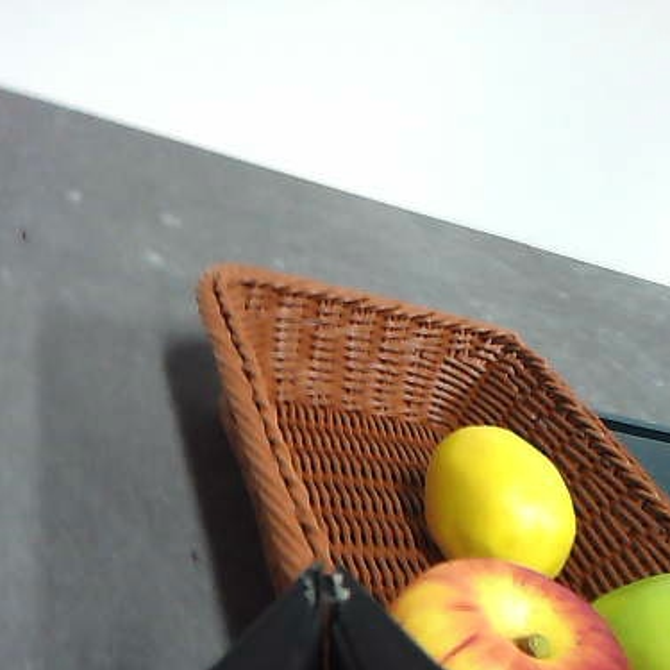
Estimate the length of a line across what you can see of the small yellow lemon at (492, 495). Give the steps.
Real span ~ 6.0 cm
Opposite edges: (426, 482), (573, 511)
Apparent span = sqrt((573 - 426)**2 + (511 - 482)**2) = 150 px
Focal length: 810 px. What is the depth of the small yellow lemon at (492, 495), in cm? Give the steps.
Depth = focal length * real span / apparent span = 810 * 6.0 / 150 = 32.4 cm
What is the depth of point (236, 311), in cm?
34.9
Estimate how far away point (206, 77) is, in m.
0.71
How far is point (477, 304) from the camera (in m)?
0.68
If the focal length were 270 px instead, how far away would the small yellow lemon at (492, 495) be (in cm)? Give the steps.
Depth = focal length * real span / apparent span = 270 * 6.0 / 150 = 10.8 cm
